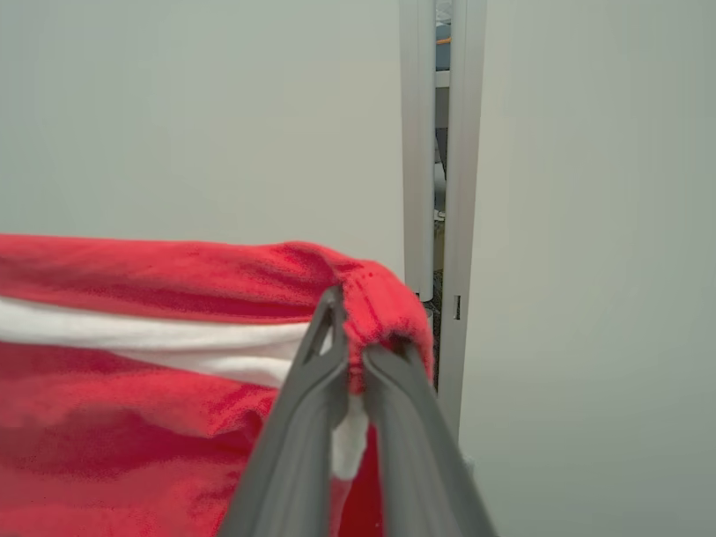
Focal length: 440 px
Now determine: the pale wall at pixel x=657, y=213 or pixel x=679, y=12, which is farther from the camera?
pale wall at pixel x=657, y=213
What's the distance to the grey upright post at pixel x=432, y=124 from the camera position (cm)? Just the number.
46.4
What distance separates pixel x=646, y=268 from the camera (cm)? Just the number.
49.2
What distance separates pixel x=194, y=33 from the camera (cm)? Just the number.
46.9
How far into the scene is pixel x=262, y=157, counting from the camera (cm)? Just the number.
51.5
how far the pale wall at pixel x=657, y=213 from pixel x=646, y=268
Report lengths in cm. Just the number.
6.3
